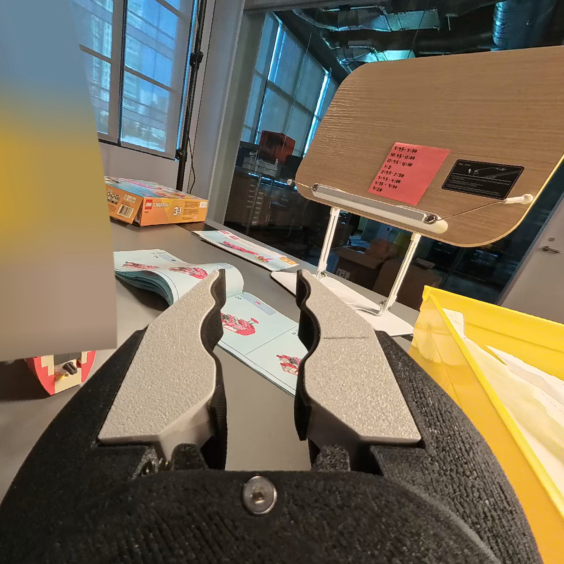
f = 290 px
(1) Can you tell how much farther the camera is from pixel column 299, row 134 than from pixel column 322, row 300? Measure in cm. Answer in JSON.
Solution: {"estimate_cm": 504}
(2) Is pixel column 179, row 121 located more distant from the camera compared to pixel column 114, row 81? Answer in JSON.
Solution: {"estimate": true}
(3) How far does pixel column 315, row 305 lie from the point of view of this shot? Measure in cm. Answer in JSON.
Solution: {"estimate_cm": 11}
